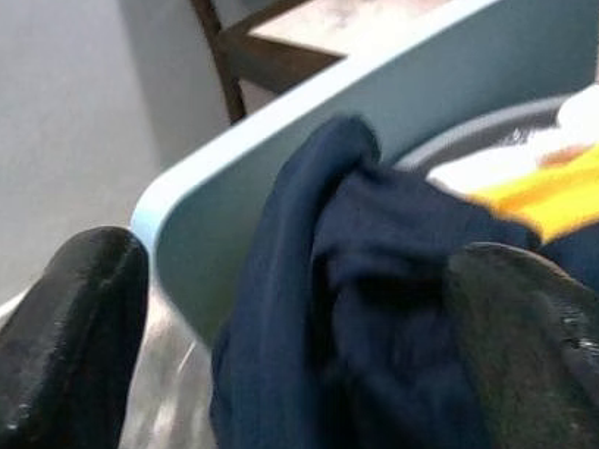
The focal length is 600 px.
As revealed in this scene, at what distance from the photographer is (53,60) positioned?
0.920 m

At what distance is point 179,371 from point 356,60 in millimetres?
755

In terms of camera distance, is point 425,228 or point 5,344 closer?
point 5,344

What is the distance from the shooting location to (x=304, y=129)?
0.956 feet

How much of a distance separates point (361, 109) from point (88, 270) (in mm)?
247

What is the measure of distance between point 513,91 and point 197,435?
700 millimetres

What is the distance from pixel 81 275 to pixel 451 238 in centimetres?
12.1

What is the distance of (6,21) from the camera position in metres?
0.856

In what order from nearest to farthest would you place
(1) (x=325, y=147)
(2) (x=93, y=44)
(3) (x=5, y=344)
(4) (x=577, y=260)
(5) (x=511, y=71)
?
(3) (x=5, y=344) → (4) (x=577, y=260) → (1) (x=325, y=147) → (5) (x=511, y=71) → (2) (x=93, y=44)

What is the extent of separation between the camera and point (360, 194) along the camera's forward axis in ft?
0.646

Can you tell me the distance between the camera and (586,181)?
0.229m

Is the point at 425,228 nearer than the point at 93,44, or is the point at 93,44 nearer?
the point at 425,228

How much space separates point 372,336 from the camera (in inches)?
6.23

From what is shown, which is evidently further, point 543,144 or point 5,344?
point 543,144

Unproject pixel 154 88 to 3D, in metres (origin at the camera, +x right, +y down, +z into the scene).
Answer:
(-0.259, -0.243, 1.052)

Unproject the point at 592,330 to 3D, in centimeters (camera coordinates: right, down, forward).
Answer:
(3.4, 1.2, 7.1)

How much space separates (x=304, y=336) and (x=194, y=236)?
12.5 centimetres

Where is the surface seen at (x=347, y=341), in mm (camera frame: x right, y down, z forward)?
(12, 31, 158)

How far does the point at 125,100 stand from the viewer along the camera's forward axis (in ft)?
3.362

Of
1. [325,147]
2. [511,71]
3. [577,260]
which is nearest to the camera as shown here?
[577,260]

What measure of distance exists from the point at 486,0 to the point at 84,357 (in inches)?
13.29

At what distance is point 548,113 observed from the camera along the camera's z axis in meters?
0.345

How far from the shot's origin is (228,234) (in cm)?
27.9
